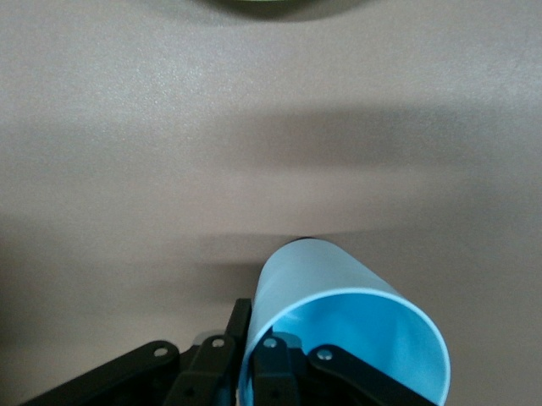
Say the depth of point (344, 193). No need to be exact. Reply in plain English.
I'd estimate 18 cm.
Can you tell how far point (151, 213) is from the camera? No need to be exact. Reply in plain English.
Somewhere near 19 cm.
Find the depth of point (409, 201). No need to be exact. Reply in plain English.
Approximately 18 cm.
Length of the straight line joining point (218, 330) and point (223, 181)? No need to be exact. Reply in plain English.
About 10 cm apart.
Say the depth of point (494, 218). No need to be exact. Reply in plain English.
Looks like 18 cm.
what is distance between point (151, 213) and point (344, 193)
No need to be exact. Reply in plain English.
Somewhere around 11 cm.
Estimate the distance from the camera to point (223, 181). No need to be exact. Reply in plain English.
Close to 18 cm.
How far do you reckon point (136, 112) is from point (494, 218)? No need to be exact. Reply in plain English.
Somewhere around 20 cm.
